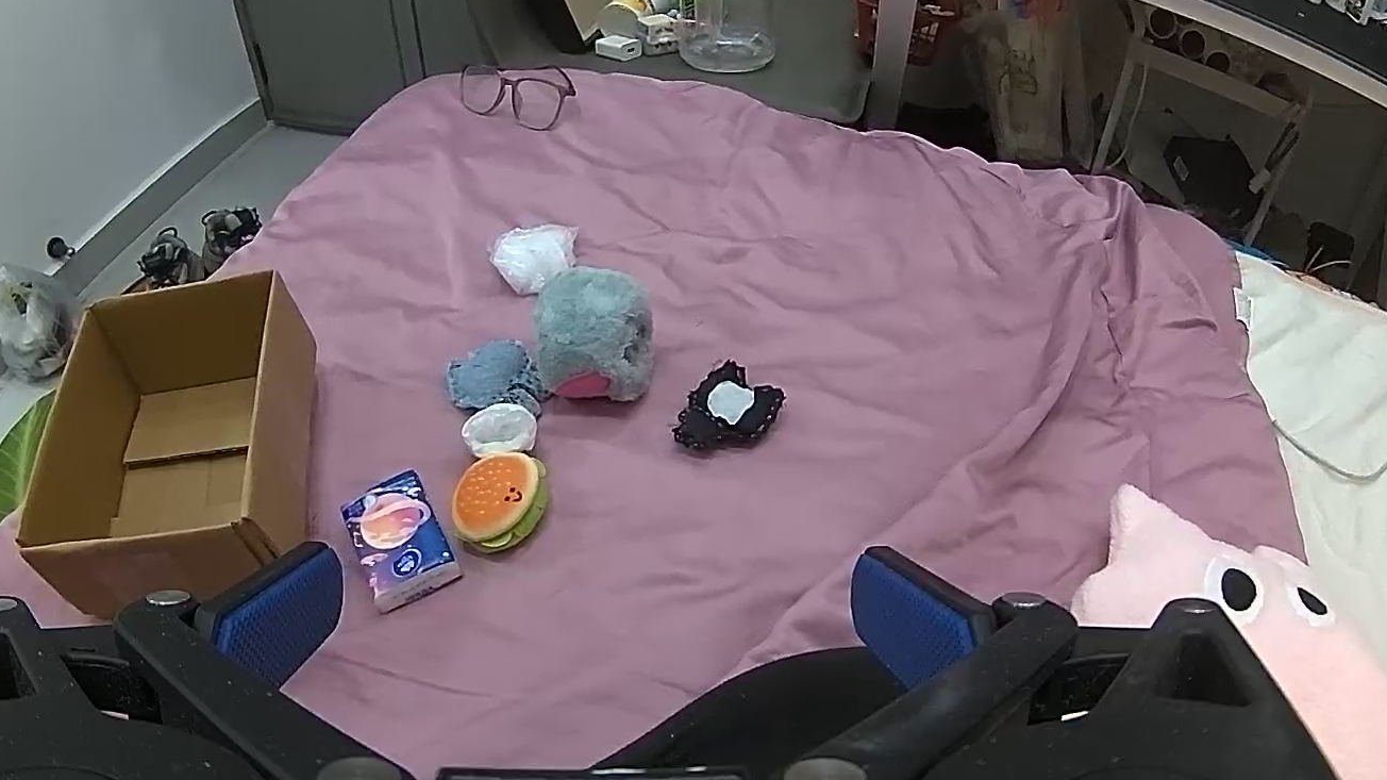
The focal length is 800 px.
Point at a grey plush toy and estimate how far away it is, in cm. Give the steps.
Pixel: (591, 316)
Opposite edges: (594, 268), (594, 398)
Size in the image = 398 - 268 = 130 px
True size: about 8.0 cm
Depth = focal length * true size / size in the image = 800 * 8.0 / 130 = 49.2 cm
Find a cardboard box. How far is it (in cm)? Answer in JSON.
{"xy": [172, 465], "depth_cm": 50.6}
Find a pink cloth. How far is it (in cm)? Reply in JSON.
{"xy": [987, 345], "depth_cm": 53.2}
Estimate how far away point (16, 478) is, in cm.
108.1
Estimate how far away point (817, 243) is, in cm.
62.2
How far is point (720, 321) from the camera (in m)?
0.568
